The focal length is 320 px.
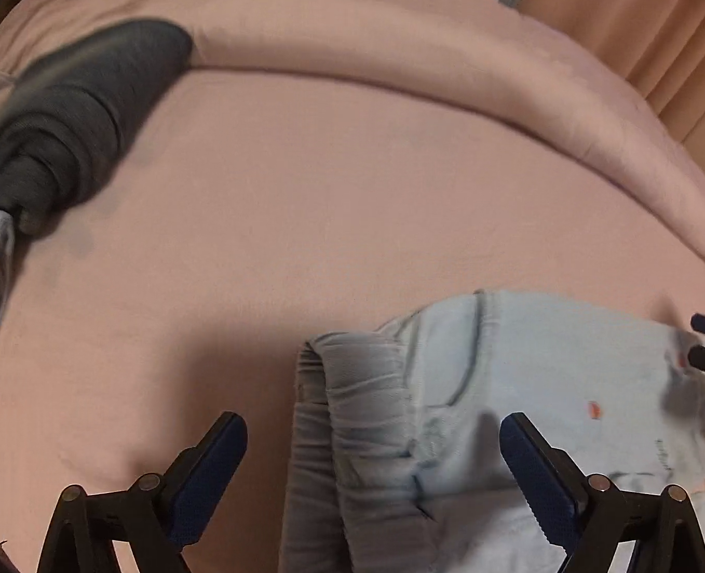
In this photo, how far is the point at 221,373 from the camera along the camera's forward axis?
0.423 feet

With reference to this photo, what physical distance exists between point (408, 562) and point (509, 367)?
11.1cm

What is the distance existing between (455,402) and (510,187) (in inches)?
7.34

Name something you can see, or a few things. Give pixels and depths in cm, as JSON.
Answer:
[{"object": "pink bed sheet", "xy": [376, 202], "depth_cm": 19.1}]

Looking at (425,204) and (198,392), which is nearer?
(198,392)

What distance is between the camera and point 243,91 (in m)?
0.23

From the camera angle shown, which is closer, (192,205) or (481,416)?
(481,416)

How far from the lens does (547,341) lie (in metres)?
0.17

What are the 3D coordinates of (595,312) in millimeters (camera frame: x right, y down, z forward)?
(180, 15, 186)

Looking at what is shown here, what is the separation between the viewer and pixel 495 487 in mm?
116

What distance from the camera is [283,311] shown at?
14.8 cm

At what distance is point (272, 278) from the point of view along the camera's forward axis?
0.508ft

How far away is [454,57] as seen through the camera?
197 millimetres

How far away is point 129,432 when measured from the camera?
4.16 inches

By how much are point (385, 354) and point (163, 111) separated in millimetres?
265

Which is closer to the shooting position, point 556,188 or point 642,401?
point 642,401

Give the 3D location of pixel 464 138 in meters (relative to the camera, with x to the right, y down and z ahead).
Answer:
(0.096, -0.134, 0.250)

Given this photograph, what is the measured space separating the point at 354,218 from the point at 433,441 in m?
0.13
